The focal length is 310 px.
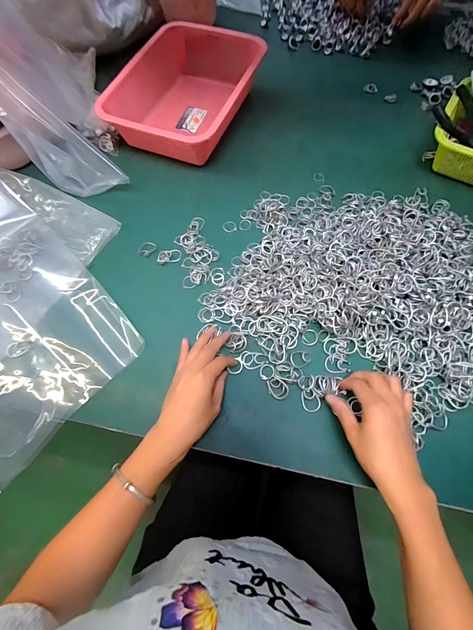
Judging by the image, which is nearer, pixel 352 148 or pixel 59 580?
pixel 59 580

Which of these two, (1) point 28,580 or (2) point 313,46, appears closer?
(1) point 28,580

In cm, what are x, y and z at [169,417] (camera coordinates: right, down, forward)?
(-7.4, 11.3, 34.7)

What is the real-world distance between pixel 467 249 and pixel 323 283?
9.08 inches

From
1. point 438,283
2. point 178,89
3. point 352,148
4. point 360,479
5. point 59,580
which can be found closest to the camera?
point 59,580

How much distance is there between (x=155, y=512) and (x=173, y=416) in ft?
0.844

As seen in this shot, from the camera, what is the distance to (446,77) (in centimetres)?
65.0

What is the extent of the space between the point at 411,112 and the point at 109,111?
22.52 inches

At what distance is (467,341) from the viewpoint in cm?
41.6

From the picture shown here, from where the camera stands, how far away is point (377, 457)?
31.5 centimetres

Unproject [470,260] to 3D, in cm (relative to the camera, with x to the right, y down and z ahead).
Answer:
(34.7, -8.1, 46.5)

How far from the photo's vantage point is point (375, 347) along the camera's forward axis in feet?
1.379

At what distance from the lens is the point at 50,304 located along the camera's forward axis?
472mm

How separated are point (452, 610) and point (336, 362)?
0.246 metres

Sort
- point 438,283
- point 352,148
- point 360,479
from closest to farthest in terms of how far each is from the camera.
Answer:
point 360,479
point 438,283
point 352,148

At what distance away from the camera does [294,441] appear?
0.386 m

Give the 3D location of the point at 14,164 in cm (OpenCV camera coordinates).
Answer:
(-39.7, -26.8, 55.9)

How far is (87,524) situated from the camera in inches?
12.78

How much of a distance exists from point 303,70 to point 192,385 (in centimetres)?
73.4

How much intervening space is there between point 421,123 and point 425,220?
0.248m

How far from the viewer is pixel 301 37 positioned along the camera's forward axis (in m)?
0.717

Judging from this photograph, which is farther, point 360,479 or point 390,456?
point 360,479

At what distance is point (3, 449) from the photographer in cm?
42.5
